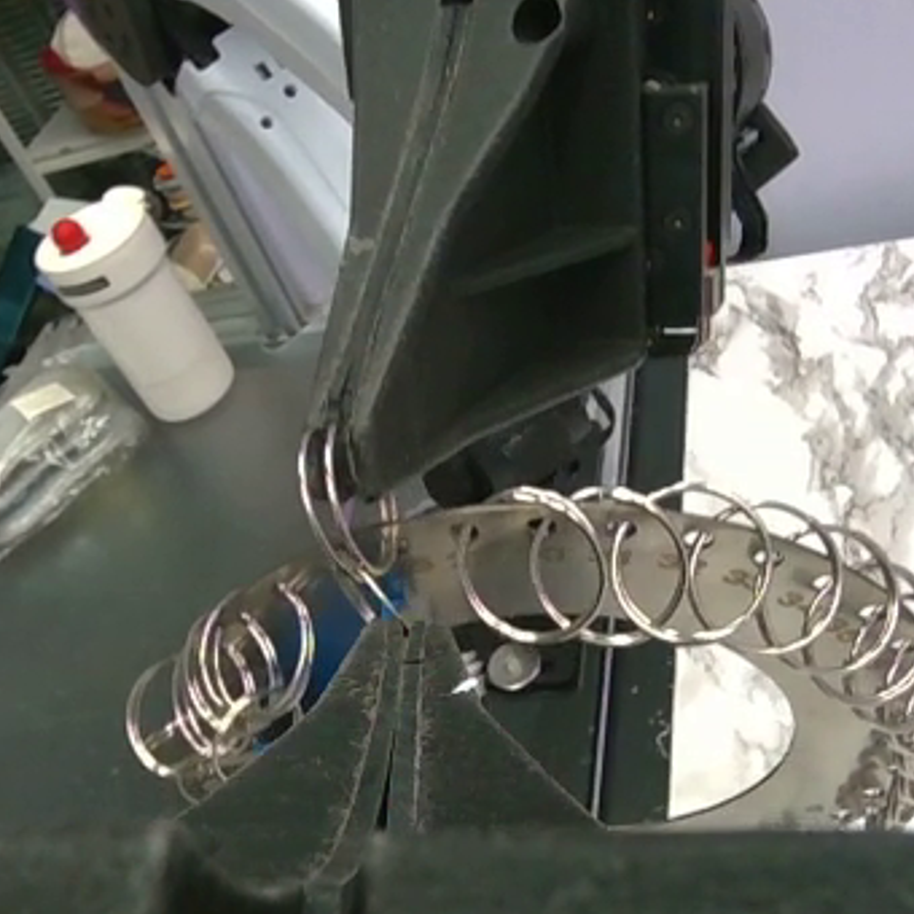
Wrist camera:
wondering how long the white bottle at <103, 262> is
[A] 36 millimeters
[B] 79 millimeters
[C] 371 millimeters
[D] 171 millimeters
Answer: [D] 171 millimeters
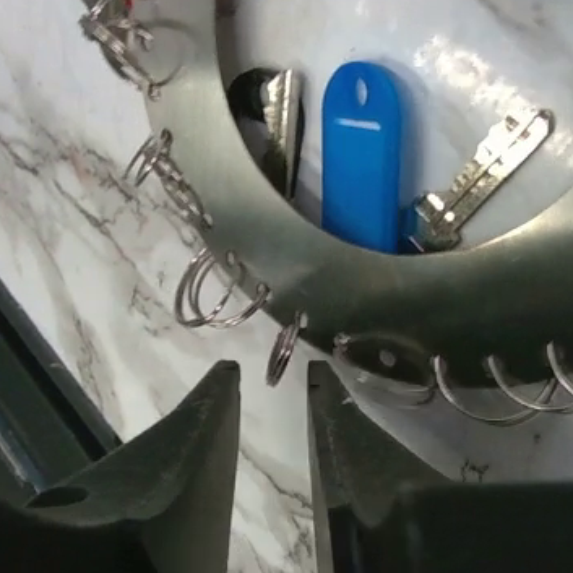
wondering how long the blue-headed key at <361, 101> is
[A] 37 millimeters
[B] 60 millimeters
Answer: [A] 37 millimeters
